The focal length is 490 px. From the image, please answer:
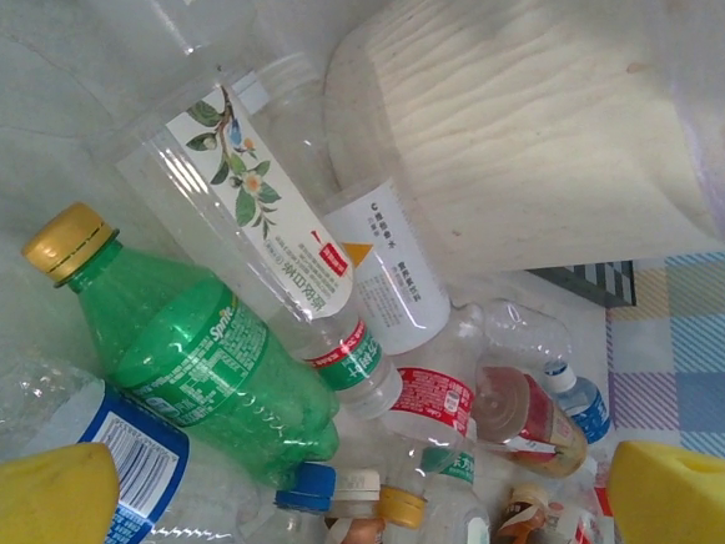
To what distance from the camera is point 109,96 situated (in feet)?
0.785

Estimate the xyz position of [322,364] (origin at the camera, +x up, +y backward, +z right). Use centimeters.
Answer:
(-5.1, -26.8, -2.2)

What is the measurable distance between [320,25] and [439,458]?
1.038 feet

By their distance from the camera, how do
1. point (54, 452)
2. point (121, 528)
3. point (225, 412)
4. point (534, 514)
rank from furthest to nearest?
point (534, 514) > point (225, 412) > point (121, 528) > point (54, 452)

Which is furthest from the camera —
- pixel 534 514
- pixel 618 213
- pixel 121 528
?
pixel 534 514

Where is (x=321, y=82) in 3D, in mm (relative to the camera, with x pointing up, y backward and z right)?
(135, -351, -29)

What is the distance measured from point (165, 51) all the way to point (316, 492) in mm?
227

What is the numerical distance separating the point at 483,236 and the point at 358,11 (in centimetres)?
22.6

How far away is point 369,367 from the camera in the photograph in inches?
10.85

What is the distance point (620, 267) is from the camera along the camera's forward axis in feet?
2.360

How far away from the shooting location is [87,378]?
0.596 feet

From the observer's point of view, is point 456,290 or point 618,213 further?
point 456,290

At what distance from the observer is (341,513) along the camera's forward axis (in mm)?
280

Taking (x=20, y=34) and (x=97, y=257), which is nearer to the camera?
(x=97, y=257)

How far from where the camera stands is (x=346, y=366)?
0.881ft

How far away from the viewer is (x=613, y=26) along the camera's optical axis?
0.682 feet

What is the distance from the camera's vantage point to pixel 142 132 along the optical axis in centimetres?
19.4

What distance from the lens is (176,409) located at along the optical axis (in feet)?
0.649

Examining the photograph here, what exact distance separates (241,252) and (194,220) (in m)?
0.025

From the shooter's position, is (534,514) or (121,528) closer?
(121,528)

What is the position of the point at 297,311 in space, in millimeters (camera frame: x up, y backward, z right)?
(-19, -235, -31)

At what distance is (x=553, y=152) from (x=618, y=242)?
6.3 centimetres

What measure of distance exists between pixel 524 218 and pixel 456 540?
8.16 inches
